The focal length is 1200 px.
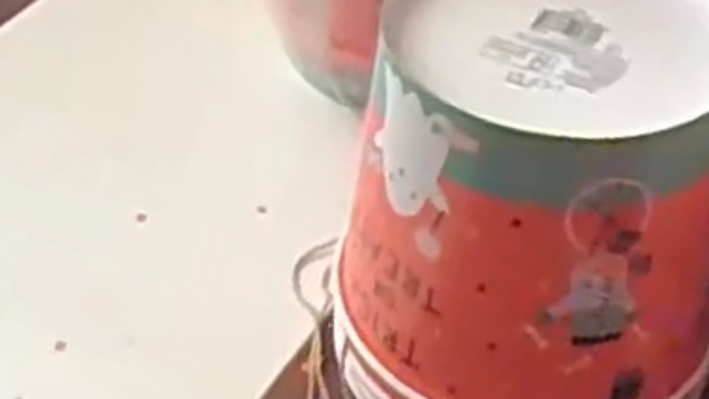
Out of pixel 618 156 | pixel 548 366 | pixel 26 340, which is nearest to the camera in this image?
pixel 618 156

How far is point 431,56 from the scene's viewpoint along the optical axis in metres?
0.425

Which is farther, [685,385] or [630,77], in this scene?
[685,385]

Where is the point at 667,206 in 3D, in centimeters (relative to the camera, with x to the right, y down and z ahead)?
(10.8, 0.3, 41.0)

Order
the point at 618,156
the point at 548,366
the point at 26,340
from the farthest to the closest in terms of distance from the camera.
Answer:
1. the point at 26,340
2. the point at 548,366
3. the point at 618,156

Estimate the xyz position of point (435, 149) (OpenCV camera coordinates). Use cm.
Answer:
(2.7, -1.7, 40.6)

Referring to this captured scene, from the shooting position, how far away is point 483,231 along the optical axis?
40.8 cm

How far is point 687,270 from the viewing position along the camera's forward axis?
43.5cm

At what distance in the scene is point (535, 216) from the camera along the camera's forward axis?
0.399 meters

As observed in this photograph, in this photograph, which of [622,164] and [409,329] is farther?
[409,329]

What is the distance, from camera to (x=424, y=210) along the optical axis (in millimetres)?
422

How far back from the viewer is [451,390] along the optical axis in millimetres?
461

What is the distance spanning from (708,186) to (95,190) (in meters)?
0.315

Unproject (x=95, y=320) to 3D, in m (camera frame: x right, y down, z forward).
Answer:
(-0.118, 0.055, 0.549)

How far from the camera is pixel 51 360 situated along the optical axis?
0.529 metres

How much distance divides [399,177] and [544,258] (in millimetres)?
59

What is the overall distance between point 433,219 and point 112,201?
0.769 ft

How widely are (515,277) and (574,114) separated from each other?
0.201 ft

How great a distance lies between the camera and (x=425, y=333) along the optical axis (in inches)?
17.85

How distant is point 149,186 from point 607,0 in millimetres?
263

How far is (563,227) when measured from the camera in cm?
39.9

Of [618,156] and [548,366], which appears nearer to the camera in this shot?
[618,156]

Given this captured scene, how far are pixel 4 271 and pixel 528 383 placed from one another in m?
0.262
